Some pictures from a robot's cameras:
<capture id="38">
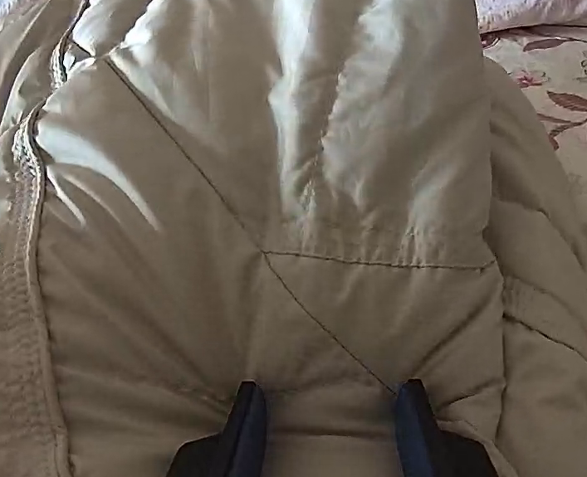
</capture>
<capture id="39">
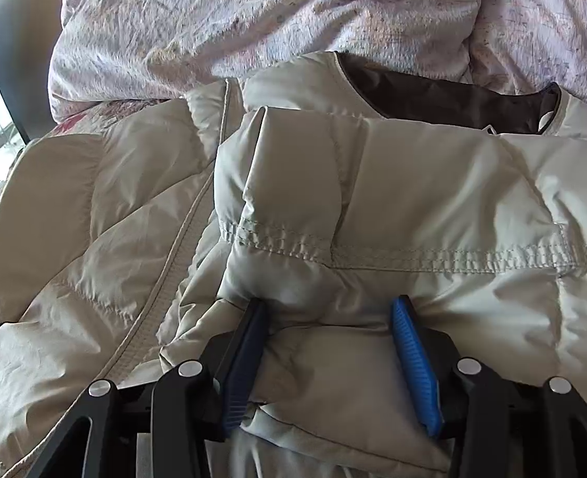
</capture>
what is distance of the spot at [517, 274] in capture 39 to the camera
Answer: 98 millimetres.
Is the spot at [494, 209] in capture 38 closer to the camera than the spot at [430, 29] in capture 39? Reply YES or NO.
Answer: YES.
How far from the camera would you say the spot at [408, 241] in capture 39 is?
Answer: 111 millimetres.
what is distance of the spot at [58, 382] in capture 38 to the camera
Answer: 109 millimetres.
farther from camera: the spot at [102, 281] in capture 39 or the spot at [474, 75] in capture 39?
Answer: The spot at [474, 75] in capture 39.
